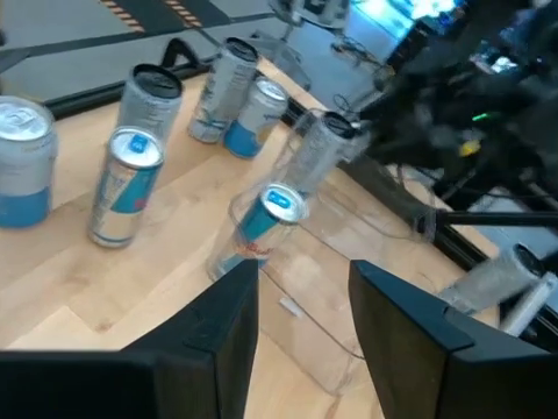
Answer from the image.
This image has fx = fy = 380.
Compared with the soda can at (13,139), the blue aluminium can at (265,106) is, in distance from the camera, farther.
Moving the blue aluminium can at (265,106) over to the soda can at (13,139) requires a horizontal shift in the frame to the left.
direction to move the soda can at (13,139) to reach the black-topped can at (152,93), left or right: right
